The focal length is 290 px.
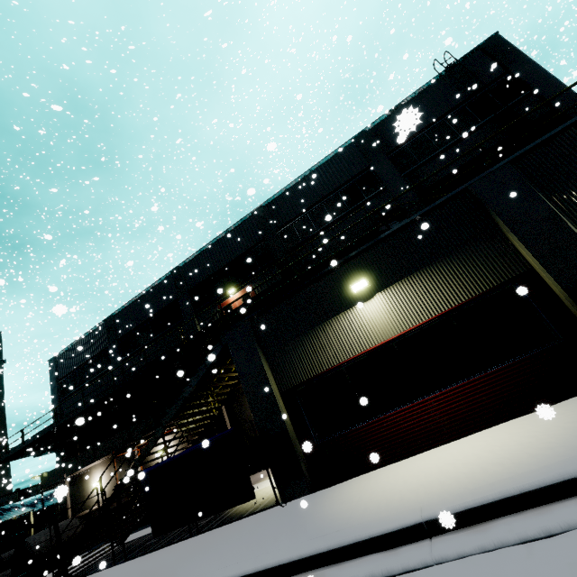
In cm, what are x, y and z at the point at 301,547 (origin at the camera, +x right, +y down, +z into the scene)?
(19, 384, 427)

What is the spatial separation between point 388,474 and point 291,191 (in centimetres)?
1713

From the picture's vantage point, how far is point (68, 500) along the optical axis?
72.5ft

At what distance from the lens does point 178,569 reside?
593 cm

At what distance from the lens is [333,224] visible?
57.7ft

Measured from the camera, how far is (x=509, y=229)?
6.62m

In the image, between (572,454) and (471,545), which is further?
(572,454)

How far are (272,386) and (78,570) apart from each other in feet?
40.3

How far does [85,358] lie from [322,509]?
26.7 m

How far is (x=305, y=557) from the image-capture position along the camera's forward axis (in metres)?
4.09

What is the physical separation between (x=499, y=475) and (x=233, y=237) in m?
19.2

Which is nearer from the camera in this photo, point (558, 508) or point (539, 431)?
point (558, 508)

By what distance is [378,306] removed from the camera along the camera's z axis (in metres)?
7.72

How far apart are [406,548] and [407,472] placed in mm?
2065

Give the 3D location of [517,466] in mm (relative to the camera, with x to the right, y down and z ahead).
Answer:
(3045, 2363, 3828)

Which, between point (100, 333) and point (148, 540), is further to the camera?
point (100, 333)

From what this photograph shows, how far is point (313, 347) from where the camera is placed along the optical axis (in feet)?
27.0

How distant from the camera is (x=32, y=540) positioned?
14.9 m

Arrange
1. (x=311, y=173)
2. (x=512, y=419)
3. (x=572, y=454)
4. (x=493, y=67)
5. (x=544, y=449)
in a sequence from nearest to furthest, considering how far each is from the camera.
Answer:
(x=572, y=454)
(x=544, y=449)
(x=512, y=419)
(x=493, y=67)
(x=311, y=173)

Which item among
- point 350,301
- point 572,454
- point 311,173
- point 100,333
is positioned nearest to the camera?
point 572,454

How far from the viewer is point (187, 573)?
5445 mm

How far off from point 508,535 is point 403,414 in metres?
4.03

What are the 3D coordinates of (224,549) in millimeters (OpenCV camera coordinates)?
(-1314, 5319, 5879)
